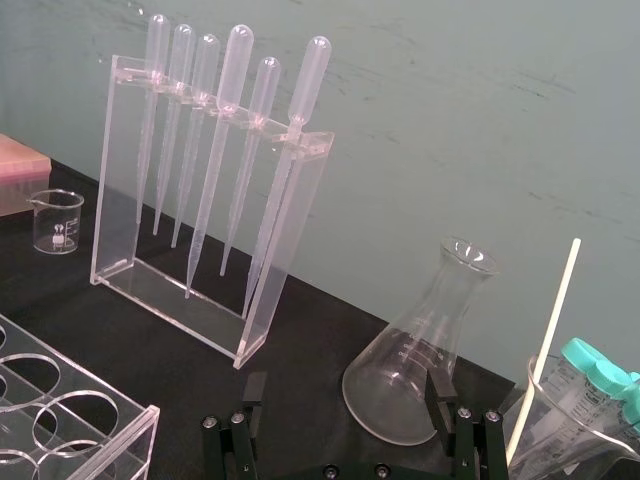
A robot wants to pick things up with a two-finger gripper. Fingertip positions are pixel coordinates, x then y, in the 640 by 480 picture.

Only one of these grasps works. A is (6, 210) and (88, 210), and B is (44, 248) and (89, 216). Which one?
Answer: B

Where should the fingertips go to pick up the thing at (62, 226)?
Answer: [[13, 226], [94, 229]]

